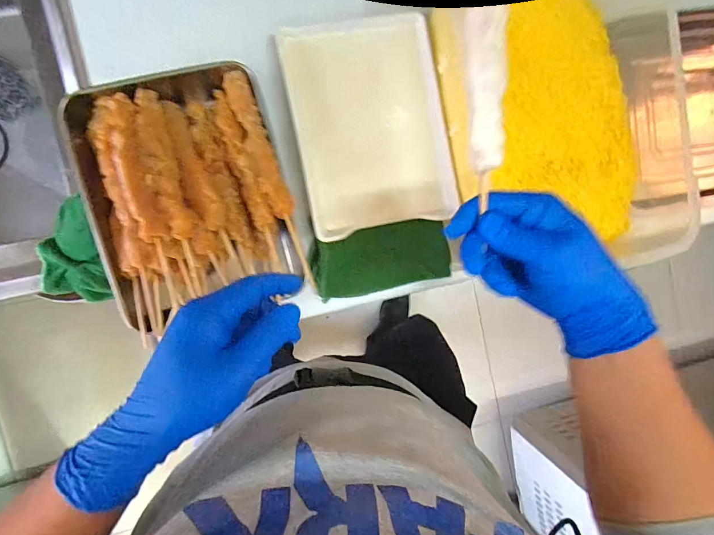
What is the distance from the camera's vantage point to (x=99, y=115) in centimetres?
39.7

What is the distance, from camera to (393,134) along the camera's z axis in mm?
459

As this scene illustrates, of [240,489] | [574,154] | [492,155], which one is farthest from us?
[574,154]

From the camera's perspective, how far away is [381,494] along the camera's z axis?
0.790 ft

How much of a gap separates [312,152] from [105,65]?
25.6 cm

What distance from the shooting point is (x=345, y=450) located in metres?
0.264

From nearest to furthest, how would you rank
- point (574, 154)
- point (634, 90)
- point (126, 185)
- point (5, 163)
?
1. point (126, 185)
2. point (574, 154)
3. point (634, 90)
4. point (5, 163)

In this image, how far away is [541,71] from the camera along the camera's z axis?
18.14 inches

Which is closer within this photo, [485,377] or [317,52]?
[317,52]

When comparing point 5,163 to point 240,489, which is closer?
point 240,489

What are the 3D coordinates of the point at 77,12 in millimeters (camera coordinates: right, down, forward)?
(-309, -283, 429)

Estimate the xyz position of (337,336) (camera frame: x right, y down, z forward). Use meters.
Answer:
(-0.071, 0.249, 1.384)

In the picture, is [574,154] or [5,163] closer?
[574,154]

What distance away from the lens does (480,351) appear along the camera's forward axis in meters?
1.537

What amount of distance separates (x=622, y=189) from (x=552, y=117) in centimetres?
12.2

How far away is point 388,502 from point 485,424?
58.80 inches

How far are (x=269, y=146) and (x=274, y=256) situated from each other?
0.392 ft

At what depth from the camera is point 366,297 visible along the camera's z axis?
0.494 meters

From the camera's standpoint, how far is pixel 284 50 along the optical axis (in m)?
0.435

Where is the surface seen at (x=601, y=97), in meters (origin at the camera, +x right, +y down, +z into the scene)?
(0.295, -0.205, 0.470)

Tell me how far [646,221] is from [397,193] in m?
0.331

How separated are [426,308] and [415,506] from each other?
1315mm

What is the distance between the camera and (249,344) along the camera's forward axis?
26.4 cm
